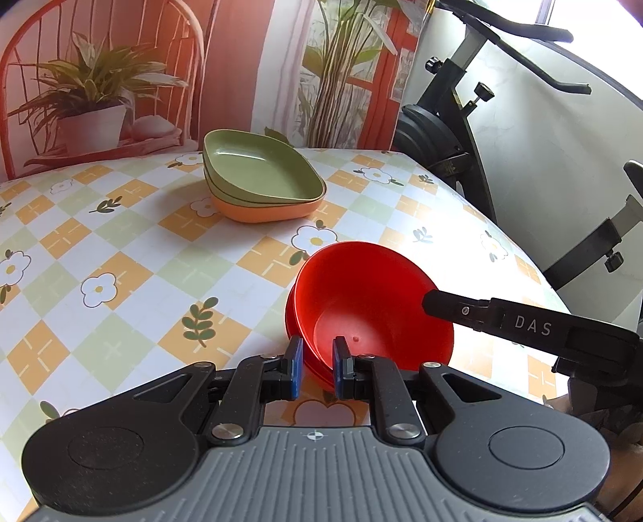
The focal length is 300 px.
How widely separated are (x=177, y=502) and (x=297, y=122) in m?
0.701

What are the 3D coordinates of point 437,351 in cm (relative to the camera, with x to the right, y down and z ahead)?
(8.2, 5.4, 18.7)

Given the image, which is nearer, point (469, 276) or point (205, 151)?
point (205, 151)

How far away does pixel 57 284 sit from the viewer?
0.217 meters

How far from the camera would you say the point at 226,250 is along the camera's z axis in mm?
301

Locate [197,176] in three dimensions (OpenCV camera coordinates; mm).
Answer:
(-169, -135, 391)

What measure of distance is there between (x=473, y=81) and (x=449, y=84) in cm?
15.4

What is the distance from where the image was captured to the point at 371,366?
10.4cm

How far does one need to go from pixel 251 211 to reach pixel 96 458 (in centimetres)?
28.8

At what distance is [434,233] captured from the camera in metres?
0.409

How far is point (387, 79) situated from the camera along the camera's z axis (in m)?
0.625

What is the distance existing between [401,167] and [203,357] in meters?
0.507

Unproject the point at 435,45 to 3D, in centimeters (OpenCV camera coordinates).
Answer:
(46.5, -87.2, 84.7)

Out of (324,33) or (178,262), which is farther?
(324,33)

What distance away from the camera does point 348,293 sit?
0.226 metres

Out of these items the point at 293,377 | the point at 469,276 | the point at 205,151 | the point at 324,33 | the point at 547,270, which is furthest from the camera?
the point at 547,270

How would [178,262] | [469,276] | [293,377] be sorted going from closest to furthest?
[293,377], [178,262], [469,276]

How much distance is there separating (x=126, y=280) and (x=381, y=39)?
705mm

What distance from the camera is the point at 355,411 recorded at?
0.210m

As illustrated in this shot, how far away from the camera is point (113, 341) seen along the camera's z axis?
0.659 ft

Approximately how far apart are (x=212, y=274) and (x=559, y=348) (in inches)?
10.78

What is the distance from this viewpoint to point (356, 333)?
0.220m

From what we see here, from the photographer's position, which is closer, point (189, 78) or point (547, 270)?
point (189, 78)
